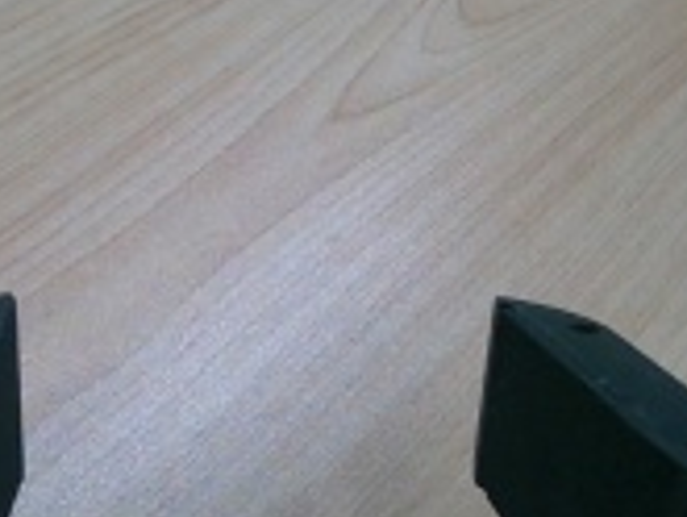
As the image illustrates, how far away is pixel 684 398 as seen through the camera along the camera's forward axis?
0.084 metres

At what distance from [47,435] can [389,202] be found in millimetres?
80

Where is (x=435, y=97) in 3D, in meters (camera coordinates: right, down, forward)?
(0.018, -0.034, 0.202)

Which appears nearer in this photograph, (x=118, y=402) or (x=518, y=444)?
(x=518, y=444)

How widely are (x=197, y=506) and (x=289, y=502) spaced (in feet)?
0.046

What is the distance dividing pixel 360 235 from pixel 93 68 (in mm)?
73

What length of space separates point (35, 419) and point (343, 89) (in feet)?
0.328

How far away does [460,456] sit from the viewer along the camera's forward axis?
14.6 cm

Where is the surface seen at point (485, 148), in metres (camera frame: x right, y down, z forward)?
(0.027, -0.022, 0.193)

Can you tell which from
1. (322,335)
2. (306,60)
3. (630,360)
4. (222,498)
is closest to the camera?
(630,360)

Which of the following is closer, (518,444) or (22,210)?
(518,444)

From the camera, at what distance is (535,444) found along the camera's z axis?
0.094 meters

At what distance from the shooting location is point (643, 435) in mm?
78

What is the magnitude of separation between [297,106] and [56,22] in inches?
2.43

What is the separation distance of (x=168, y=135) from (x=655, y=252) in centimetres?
9.6

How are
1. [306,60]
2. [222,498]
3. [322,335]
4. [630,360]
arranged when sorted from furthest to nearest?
[306,60]
[322,335]
[222,498]
[630,360]

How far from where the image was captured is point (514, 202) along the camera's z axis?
0.184 metres

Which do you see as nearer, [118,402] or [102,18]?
[118,402]

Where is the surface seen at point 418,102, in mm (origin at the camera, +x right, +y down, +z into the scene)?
(15, -33, 200)

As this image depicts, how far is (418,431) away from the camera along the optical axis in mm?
147

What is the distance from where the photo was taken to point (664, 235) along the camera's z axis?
183 mm

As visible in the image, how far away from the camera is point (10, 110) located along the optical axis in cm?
18.5

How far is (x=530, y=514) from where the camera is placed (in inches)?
3.74
